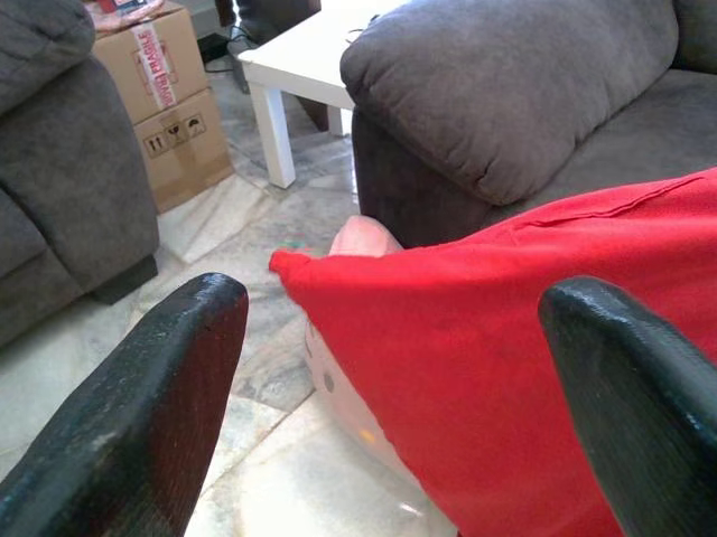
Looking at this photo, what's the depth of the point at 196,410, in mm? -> 73 mm
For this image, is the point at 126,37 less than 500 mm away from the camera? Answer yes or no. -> no
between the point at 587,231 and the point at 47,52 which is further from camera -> the point at 47,52
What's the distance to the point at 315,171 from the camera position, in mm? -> 1207 mm
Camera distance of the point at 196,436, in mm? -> 74 mm
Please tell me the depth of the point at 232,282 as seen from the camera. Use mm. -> 98 mm
